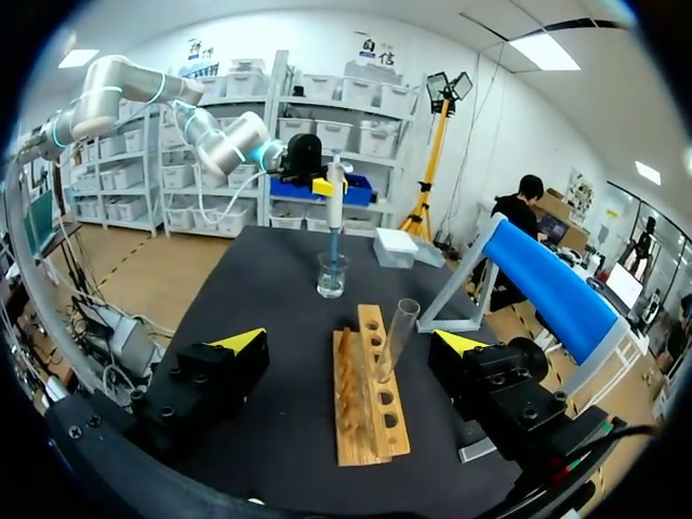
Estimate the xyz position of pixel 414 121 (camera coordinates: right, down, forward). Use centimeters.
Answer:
(52.9, -108.3, 161.3)

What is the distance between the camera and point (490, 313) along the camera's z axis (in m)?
1.709

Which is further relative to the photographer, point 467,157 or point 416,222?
point 467,157

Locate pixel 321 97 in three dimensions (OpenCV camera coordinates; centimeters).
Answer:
(-23.7, -126.6, 154.8)

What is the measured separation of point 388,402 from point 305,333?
7.60 inches

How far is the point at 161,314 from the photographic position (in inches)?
43.43

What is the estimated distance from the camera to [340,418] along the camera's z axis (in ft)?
0.820

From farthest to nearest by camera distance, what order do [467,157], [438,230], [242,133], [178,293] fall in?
[438,230], [467,157], [178,293], [242,133]

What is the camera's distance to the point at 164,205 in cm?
174.0

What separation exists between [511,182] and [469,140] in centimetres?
91.7

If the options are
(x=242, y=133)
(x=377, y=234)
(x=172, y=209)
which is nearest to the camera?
(x=242, y=133)

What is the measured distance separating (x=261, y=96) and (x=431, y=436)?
2085 millimetres

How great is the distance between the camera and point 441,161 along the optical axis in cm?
226.0

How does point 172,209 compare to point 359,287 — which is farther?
point 172,209

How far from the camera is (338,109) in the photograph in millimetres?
1863

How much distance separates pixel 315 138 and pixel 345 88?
1.516 meters

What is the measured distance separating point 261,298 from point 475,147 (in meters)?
2.743

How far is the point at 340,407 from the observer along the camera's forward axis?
0.877 feet

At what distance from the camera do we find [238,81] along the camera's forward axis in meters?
1.353

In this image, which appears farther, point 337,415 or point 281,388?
point 281,388

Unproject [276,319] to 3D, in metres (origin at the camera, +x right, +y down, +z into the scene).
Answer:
(-0.144, 0.129, 0.412)

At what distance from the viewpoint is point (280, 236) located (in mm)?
713

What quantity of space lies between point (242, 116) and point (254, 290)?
1.356 ft
